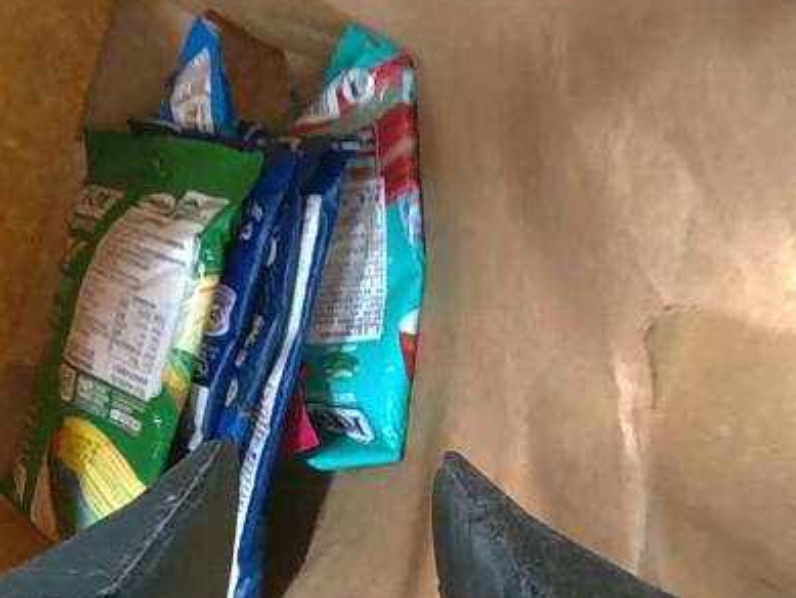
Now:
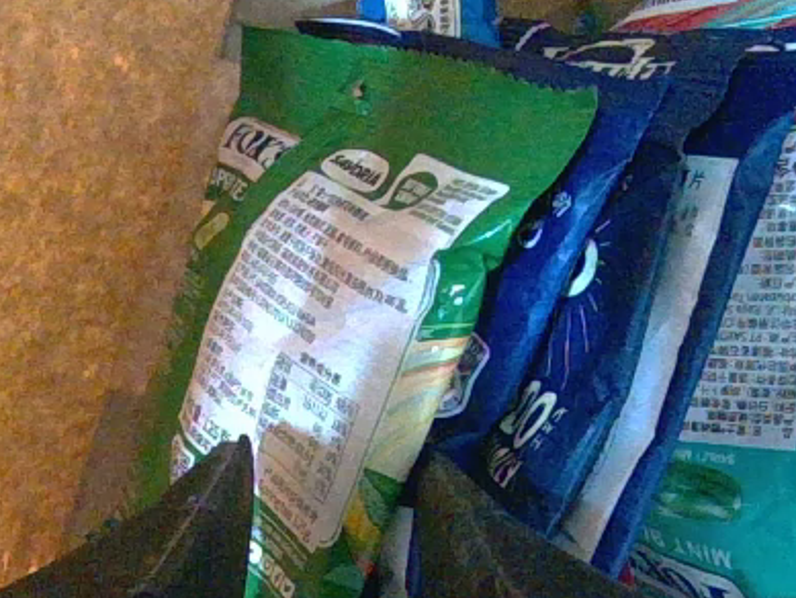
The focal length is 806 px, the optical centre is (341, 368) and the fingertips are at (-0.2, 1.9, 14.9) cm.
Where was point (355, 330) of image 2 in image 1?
[161, 280]
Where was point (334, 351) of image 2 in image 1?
[151, 292]
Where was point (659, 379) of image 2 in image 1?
[300, 303]
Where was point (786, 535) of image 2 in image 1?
[377, 381]
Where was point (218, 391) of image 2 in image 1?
[87, 330]
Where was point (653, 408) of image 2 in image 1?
[299, 316]
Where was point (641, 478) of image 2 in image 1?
[294, 355]
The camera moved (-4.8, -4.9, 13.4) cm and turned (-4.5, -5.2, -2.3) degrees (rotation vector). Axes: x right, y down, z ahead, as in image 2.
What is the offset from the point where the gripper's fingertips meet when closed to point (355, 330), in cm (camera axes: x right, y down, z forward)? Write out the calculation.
In image 1: (161, 280)
Lens distortion: small
With the camera's turn undone = (161, 280) rotated by (4.5, 5.2, 2.3) degrees = (240, 211)
Shift in y = 211 - 330 = -119 px
Pixels from centre = 211 - 368 = -157 px
Depth = (focal length * move down - pixels from centre * move ahead) / shift = (806 * (-4.9) - (-157) * 13.4) / (-119) = (-3949.4 - (-2103.8)) / (-119) = -1845.6 / (-119) = 15.5 cm
Right of the camera = (x - centre x) * depth / focal length = (355 - 341) * 15.5 / 806 = 0.3 cm
Down from the camera = (y - centre y) * depth / focal length = (330 - 368) * 15.5 / 806 = -0.7 cm
From the fingertips = (right, down, depth) - fingertips = (0.3, -0.7, 15.5) - (-0.2, 1.9, 14.9) = (0.5, -2.6, 0.6) cm
Between the fingers? no
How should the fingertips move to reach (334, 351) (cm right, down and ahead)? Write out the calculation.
In image 1: (151, 292)
Lens distortion: small
With the camera's turn undone = (151, 292) rotated by (4.5, 5.2, 2.3) degrees = (230, 223)
Shift in y = 223 - 351 = -128 px
Pixels from centre = 223 - 368 = -145 px
Depth = (focal length * move down - pixels from centre * move ahead) / shift = (806 * (-4.9) - (-145) * 13.4) / (-128) = (-3949.4 - (-1943)) / (-128) = -2006.4 / (-128) = 15.7 cm
Right of the camera = (x - centre x) * depth / focal length = (334 - 341) * 15.7 / 806 = -0.1 cm
Down from the camera = (y - centre y) * depth / focal length = (351 - 368) * 15.7 / 806 = -0.3 cm
From the fingertips = (right, down, depth) - fingertips = (-0.1, -0.3, 15.7) - (-0.2, 1.9, 14.9) = (0.1, -2.2, 0.8) cm
Between the fingers? no
